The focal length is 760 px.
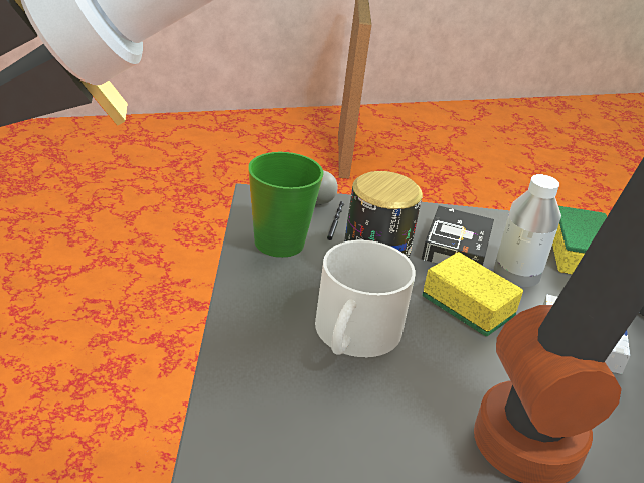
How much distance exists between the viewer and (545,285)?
87.6cm

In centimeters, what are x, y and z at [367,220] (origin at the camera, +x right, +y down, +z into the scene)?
(4.7, -2.1, 78.9)

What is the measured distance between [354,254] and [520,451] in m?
0.257

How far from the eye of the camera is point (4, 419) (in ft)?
5.994

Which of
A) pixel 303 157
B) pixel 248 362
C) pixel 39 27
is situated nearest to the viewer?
pixel 39 27

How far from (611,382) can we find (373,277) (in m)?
0.278

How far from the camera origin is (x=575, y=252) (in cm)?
88.2

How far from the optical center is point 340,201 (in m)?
0.971

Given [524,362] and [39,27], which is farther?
[524,362]

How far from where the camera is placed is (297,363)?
72.5 centimetres

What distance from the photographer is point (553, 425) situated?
1.964 ft

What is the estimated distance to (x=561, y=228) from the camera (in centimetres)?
91.4

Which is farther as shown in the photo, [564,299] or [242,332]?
[242,332]

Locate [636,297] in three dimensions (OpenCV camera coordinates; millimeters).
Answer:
(226, 40, 549)

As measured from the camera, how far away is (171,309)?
2.225 metres

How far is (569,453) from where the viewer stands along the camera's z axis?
62.1cm

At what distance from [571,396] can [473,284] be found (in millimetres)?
231

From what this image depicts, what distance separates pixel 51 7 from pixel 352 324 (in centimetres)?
43.6

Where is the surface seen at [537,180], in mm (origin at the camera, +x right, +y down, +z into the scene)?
(233, -66, 822)

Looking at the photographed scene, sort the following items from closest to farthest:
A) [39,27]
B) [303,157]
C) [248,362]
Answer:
[39,27]
[248,362]
[303,157]

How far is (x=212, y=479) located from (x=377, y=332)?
0.693ft

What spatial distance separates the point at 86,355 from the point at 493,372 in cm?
152.4
